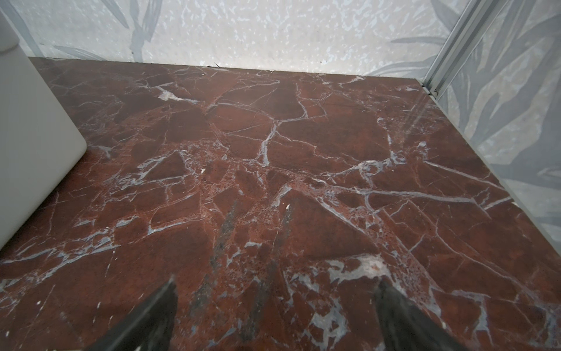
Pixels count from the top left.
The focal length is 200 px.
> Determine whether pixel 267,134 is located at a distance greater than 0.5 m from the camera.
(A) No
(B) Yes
A
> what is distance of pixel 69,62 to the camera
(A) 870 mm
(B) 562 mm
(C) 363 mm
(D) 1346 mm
C
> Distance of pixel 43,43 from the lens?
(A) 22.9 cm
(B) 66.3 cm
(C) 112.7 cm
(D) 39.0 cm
D
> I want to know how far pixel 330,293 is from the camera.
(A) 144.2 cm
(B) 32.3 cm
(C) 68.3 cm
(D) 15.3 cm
D
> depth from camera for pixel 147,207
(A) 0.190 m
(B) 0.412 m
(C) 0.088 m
A
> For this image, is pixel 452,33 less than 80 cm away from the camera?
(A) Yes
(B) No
A
